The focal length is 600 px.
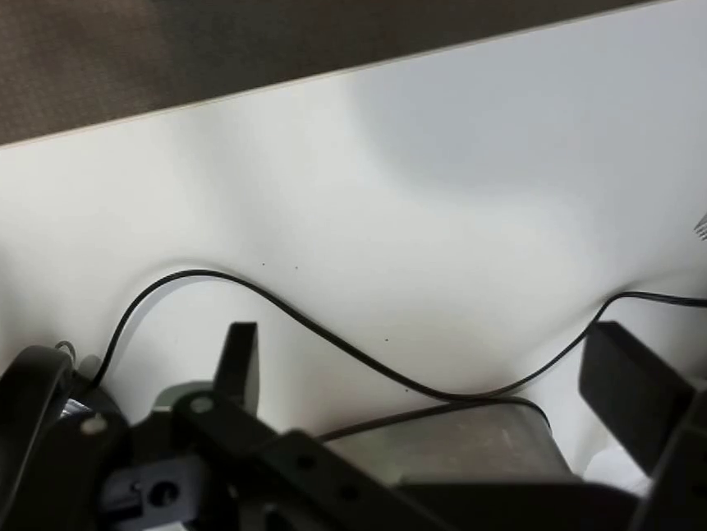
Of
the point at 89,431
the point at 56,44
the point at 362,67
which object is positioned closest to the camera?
the point at 89,431

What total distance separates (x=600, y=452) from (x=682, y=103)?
0.352m

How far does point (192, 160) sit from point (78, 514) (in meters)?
0.422

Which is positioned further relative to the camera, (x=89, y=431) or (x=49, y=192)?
(x=49, y=192)

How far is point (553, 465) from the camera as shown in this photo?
0.516 m

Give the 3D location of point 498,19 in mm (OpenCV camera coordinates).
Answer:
(283, -484, 1222)

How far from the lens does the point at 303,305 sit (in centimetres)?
54.2

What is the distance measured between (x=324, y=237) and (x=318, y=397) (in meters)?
0.164

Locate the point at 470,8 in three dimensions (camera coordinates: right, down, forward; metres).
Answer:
(0.227, -0.501, 1.209)

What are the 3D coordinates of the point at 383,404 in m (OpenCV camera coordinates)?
(0.028, 0.137, 0.594)

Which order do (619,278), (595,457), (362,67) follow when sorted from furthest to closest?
(595,457), (619,278), (362,67)

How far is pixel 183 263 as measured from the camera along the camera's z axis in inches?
20.14

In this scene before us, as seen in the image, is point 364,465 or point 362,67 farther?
point 364,465

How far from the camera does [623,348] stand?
5.72 inches

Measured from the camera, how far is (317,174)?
1.631ft

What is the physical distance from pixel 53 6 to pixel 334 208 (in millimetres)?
910

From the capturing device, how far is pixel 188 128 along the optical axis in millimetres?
468

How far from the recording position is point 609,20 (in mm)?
482

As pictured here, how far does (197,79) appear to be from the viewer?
1182 millimetres

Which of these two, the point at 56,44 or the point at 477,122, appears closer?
the point at 477,122

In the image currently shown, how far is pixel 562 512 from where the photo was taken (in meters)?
0.091

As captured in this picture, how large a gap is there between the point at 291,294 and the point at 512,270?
200mm

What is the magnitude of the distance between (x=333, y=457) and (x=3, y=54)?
1.293 meters
